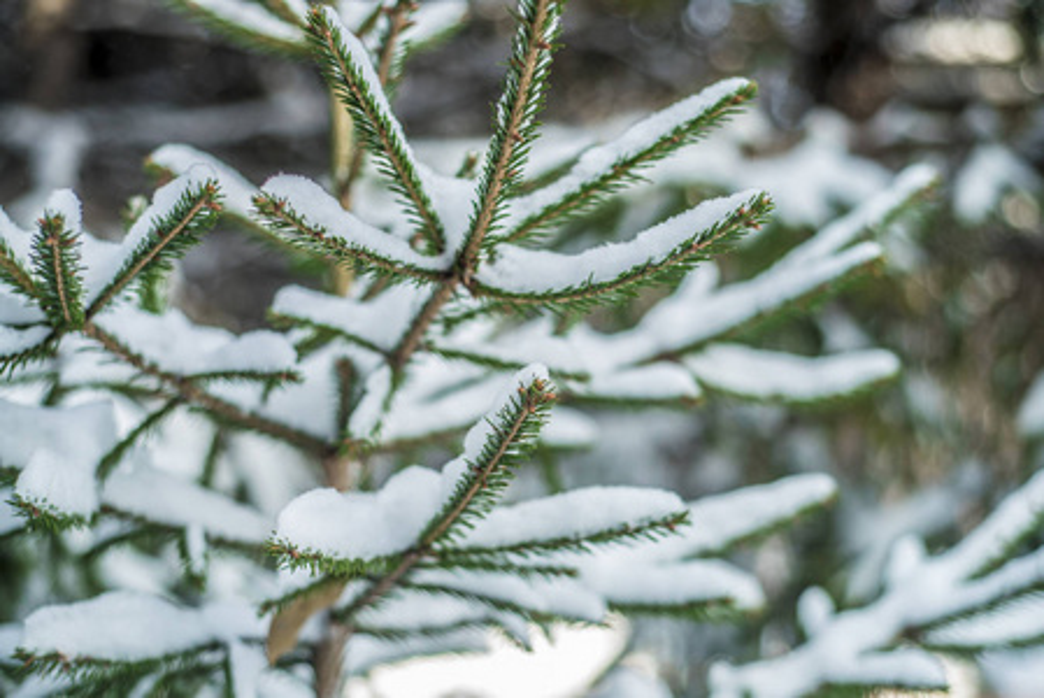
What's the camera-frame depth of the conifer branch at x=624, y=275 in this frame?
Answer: 0.398 metres
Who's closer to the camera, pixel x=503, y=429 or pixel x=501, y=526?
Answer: Pixel x=503, y=429
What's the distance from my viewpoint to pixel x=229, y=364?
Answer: 0.450 metres
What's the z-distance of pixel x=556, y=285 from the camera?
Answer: 0.415 metres
